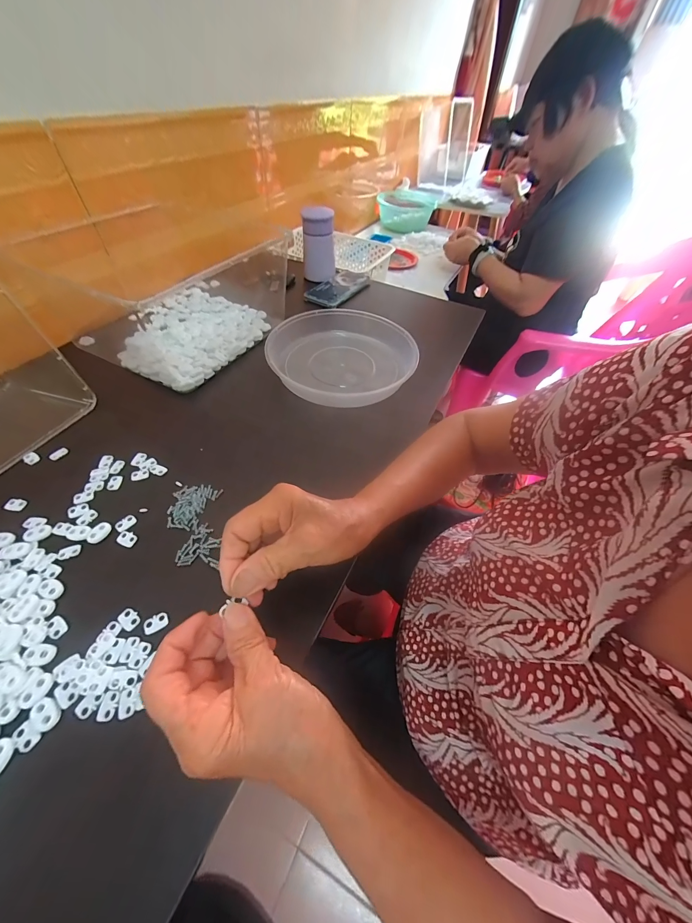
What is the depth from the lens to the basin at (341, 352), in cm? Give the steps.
Opposite edges: (265, 358), (419, 358)
Physical size across the line of sight ~ 24.8 cm
Size in pixels = 419 - 265 = 154 px
Focal length ~ 320 px
Depth = focal length * physical size / size in pixels = 320 * 24.8 / 154 = 51.5 cm
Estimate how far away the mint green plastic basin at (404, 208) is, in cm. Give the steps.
Opposite edges: (376, 200), (438, 200)
Physical size across the line of sight ~ 26.5 cm
Size in pixels = 438 - 376 = 62 px
Depth = focal length * physical size / size in pixels = 320 * 26.5 / 62 = 136.8 cm
